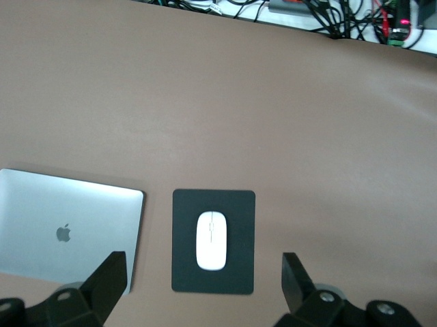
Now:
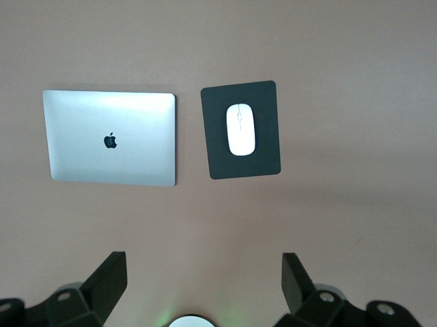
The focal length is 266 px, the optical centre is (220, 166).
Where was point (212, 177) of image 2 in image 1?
[173, 289]
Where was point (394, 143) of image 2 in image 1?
[383, 275]
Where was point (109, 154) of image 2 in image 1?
[59, 248]
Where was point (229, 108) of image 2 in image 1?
[201, 215]
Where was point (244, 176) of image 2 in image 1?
[210, 293]
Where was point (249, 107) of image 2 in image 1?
[223, 217]
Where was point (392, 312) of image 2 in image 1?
on the gripper
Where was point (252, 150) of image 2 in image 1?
[223, 265]
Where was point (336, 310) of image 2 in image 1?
on the gripper
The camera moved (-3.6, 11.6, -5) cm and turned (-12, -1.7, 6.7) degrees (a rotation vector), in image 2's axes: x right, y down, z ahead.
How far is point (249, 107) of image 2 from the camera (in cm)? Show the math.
Same point in image 1: (223, 217)
Lens distortion: small
Corrected for the turn = (223, 217) rotated by (12, 1.7, -6.7) degrees = (233, 160)
Shift in y = 160 - 107 = 53 px
Pixels from centre = 160 - 166 = -6 px
Depth = (focal length * move down - pixels from centre * move ahead) / shift = (266 * 11.6 - (-6) * (-5)) / 53 = (3085.6 - 30) / 53 = 3055.6 / 53 = 57.7 cm
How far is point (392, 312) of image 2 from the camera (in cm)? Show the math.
Same point in image 1: it moves with the camera, so can't triangulate
Depth ~ 9.3 cm
